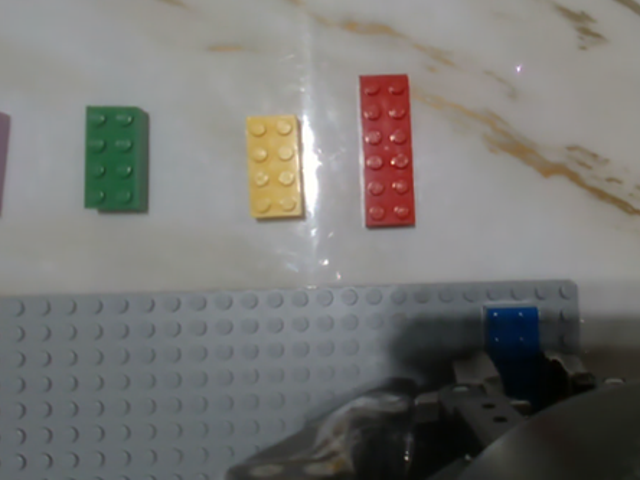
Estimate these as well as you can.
Operator: Sweeping a vertical line from the image's left edge toward its right, would it reach the yellow block at pixel (273, 140) before the baseplate?
Robot: No
Operator: Put a dot at the midpoint of the baseplate and the yellow block at pixel (273, 140): is the yellow block at pixel (273, 140) to the dot's right or left?
Robot: Right
